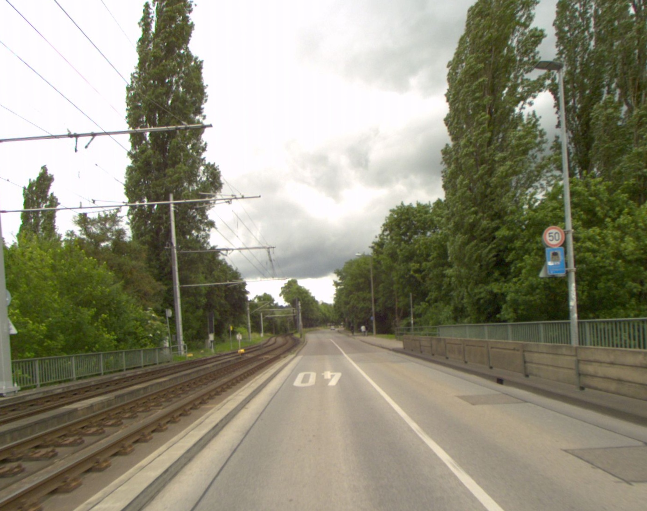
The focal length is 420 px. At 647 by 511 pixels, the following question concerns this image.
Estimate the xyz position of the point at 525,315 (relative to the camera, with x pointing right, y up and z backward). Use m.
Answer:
(11.34, -3.43, -23.69)

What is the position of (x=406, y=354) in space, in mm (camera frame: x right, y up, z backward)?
(4383, -5272, -22023)

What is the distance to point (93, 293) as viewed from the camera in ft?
60.4

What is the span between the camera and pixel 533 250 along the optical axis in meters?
24.3

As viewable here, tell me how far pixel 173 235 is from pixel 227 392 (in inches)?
925

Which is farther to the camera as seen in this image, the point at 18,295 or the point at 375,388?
the point at 18,295

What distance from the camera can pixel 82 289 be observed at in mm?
20238

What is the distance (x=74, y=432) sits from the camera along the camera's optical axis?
6884 millimetres

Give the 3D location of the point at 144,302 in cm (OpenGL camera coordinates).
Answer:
(-1232, -330, -2887)

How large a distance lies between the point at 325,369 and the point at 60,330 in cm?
1071

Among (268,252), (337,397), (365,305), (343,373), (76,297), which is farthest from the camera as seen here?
(365,305)

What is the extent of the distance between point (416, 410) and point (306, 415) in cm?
223

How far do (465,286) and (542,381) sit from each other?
2050 centimetres

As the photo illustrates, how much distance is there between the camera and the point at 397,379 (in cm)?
1319

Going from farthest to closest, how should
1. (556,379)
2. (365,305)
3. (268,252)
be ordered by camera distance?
(365,305), (268,252), (556,379)

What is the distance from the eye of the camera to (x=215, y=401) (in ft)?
32.6

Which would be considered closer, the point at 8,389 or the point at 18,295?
the point at 8,389

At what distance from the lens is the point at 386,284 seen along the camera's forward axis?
59.8 metres

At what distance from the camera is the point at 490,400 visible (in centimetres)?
897

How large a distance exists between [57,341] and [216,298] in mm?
28815

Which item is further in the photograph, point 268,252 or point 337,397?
point 268,252

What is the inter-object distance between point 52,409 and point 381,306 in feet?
170

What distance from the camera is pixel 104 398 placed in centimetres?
1099
